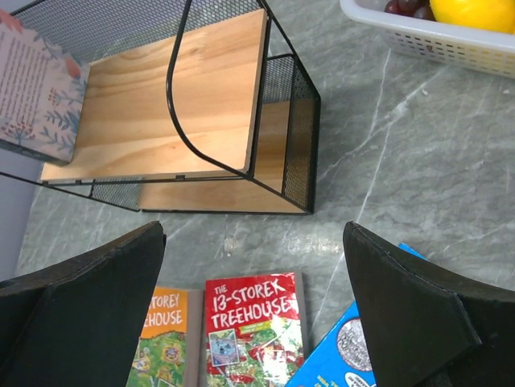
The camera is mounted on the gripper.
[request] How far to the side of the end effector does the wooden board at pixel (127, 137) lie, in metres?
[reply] 0.135 m left
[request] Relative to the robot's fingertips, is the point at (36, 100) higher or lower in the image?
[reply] higher
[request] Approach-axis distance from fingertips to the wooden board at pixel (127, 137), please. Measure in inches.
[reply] 6.5 in
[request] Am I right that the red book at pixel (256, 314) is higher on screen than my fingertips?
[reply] no
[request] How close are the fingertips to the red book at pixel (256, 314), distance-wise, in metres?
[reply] 0.253 m
